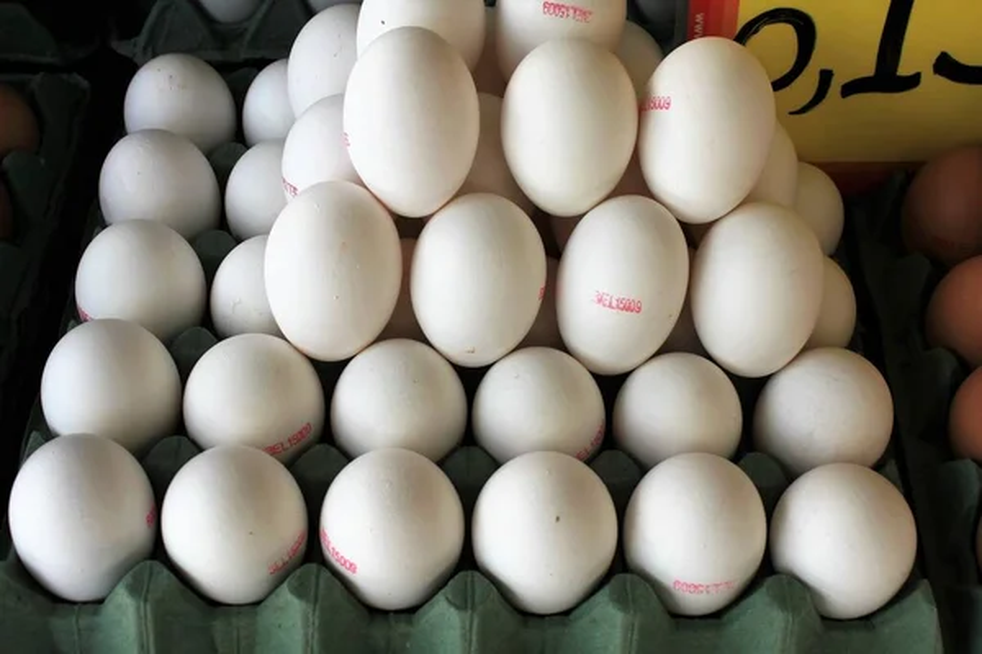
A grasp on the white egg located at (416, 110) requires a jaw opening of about 0.04 m.
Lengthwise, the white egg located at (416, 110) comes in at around 0.06 m.
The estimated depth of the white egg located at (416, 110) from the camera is 0.56 m.
